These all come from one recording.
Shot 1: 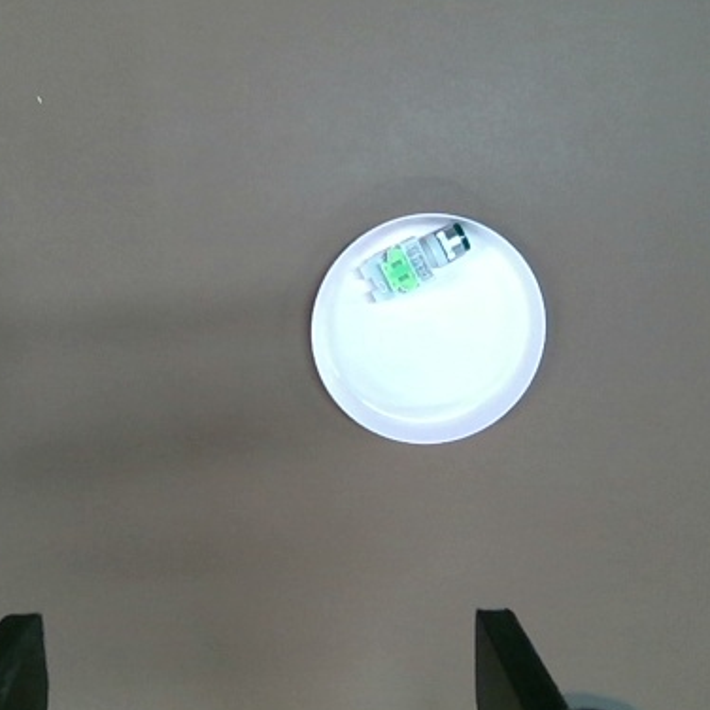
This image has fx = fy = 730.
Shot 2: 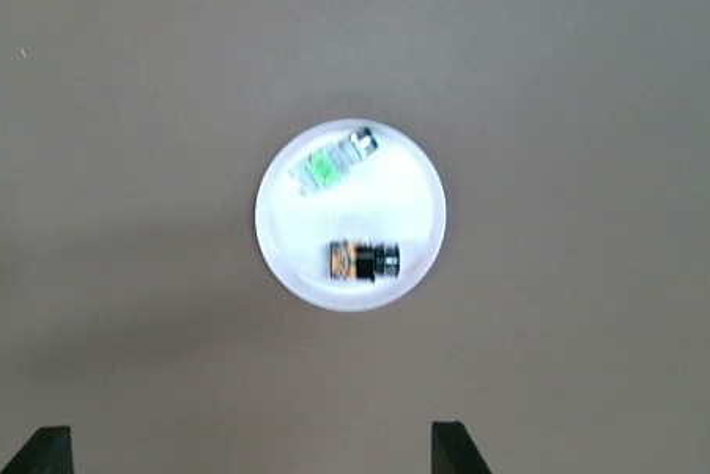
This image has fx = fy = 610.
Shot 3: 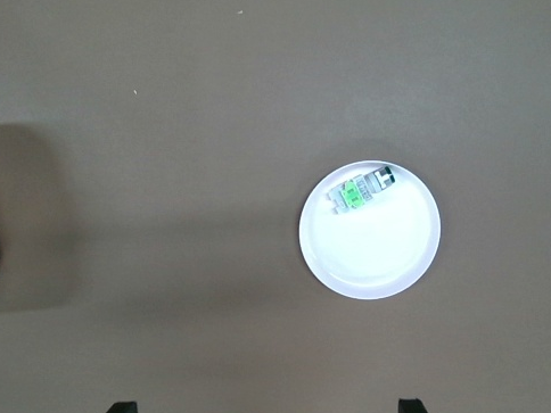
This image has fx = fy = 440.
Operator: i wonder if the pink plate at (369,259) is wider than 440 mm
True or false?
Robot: False.
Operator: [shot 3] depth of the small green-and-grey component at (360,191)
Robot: Around 554 mm.
